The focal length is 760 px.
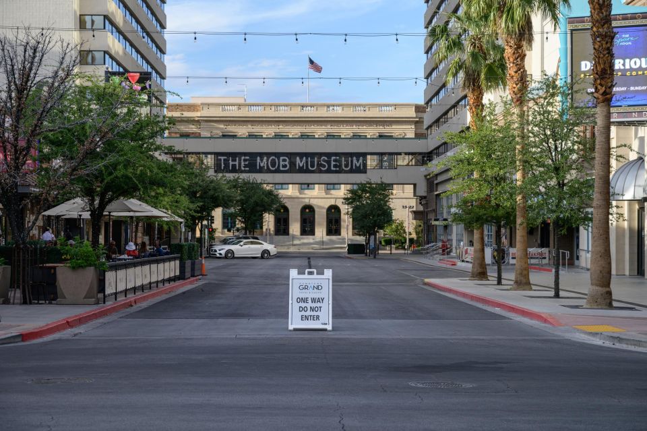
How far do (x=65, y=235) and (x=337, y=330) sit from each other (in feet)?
107

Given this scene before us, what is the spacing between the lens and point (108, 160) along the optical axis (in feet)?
74.0

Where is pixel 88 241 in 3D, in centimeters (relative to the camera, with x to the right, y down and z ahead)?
(-581, 65, 1870)

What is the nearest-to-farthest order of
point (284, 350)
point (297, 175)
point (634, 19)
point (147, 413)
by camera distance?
1. point (147, 413)
2. point (284, 350)
3. point (634, 19)
4. point (297, 175)

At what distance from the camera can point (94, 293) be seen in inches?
726

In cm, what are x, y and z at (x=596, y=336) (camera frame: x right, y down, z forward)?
(515, 229, 1426)

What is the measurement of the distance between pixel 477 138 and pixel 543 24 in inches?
691

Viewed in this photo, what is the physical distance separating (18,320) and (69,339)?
7.56ft

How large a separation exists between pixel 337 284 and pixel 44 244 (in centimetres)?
1179

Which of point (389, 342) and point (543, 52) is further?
point (543, 52)

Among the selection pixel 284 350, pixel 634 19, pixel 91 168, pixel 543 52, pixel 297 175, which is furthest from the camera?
pixel 297 175

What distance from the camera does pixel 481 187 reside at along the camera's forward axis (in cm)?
2706

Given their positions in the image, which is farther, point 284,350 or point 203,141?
point 203,141

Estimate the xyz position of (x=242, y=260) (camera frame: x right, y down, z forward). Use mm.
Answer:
(-6114, 3349, 56969)

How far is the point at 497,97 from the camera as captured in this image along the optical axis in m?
49.6

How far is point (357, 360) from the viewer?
10992 millimetres

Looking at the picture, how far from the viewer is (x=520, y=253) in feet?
82.2

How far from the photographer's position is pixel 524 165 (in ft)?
73.3

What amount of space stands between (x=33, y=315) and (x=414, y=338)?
8.06m

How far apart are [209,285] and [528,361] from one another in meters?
18.9

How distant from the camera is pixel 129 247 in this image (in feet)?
101

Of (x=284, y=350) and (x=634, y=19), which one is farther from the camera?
(x=634, y=19)

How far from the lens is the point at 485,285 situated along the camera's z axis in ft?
91.8
